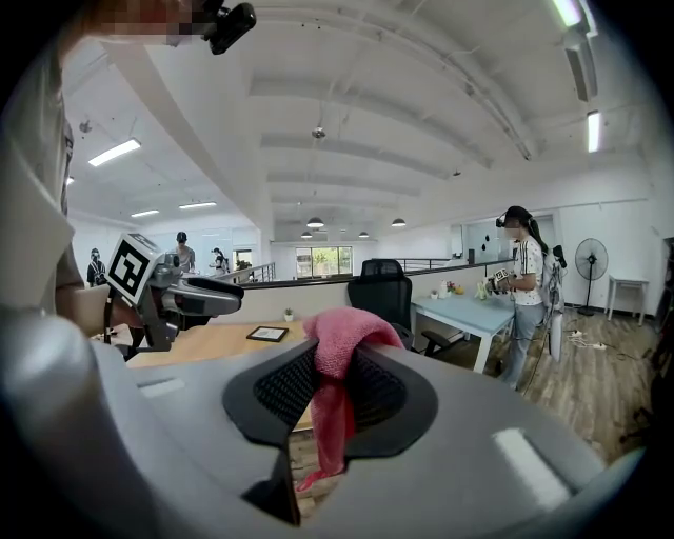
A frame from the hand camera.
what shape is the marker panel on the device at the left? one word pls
Square
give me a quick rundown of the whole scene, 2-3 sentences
A gripper with dark textured jaws is holding a pink cloth above a wooden table in a bright white room with a wood-look floor. There's a black office chair and a light blue table nearby, with a person in a headset standing at that table on the right. More people are visible in the background on the left, and a standing fan is over by the right wall.
Give an estimate of the distance between the cloth near (335, 354) and the point at (434, 197). I need it in m. Digits only.
6.39
Please tell me the depth of the point at (349, 200) as seen from the camera. I need it in m. Digits only.
5.86
Compare the cloth near (335, 354) with the point at (215, 321): which one is closer to the camera?
cloth near (335, 354)
The point at (427, 160) is how far from the camera (m)? Digits only.
3.52
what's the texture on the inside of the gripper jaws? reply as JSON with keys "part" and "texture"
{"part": "gripper jaws", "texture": "black grid of small raised bumps"}
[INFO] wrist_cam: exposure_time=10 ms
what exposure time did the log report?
The log reported an exposure time of 10 ms.
